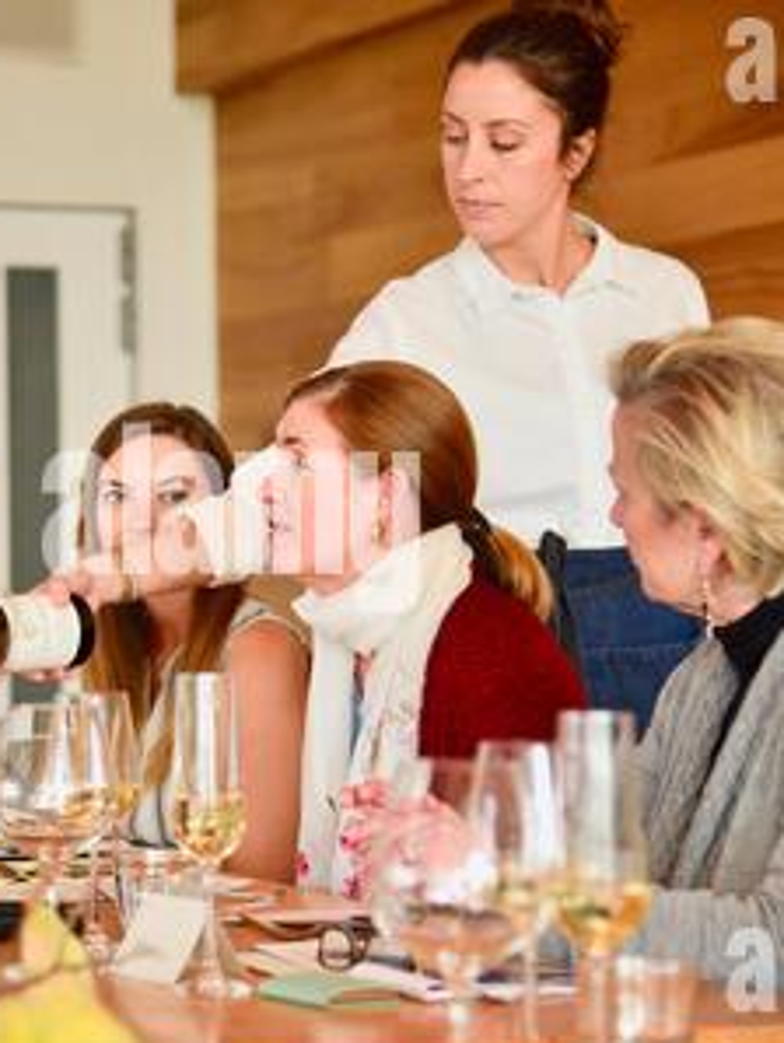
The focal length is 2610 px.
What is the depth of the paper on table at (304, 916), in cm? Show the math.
Opposite edges: (243, 924), (369, 915)
Real size ≈ 10.9 cm
Size in pixels = √((369 − 243)² + (924 − 915)²) = 126 px
Distance = focal length × real size / size in pixels = 2610 × 10.9 / 126 = 225.8 cm
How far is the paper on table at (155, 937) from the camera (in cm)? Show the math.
Opposite edges: (180, 894), (142, 980)
Real size ≈ 7.0 cm
Size in pixels = √((180 − 142)² + (980 − 894)²) = 94 px
Distance = focal length × real size / size in pixels = 2610 × 7.0 / 94 = 194.4 cm
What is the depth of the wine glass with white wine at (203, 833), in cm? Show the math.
Opposite edges: (207, 671), (207, 992)
Real size ≈ 23.7 cm
Size in pixels = 992 − 671 = 321 px
Distance = focal length × real size / size in pixels = 2610 × 23.7 / 321 = 192.7 cm
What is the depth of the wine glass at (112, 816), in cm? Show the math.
Opposite edges: (102, 692), (112, 950)
Real size ≈ 20.0 cm
Size in pixels = √((112 − 102)² + (950 − 692)²) = 258 px
Distance = focal length × real size / size in pixels = 2610 × 20.0 / 258 = 202.3 cm
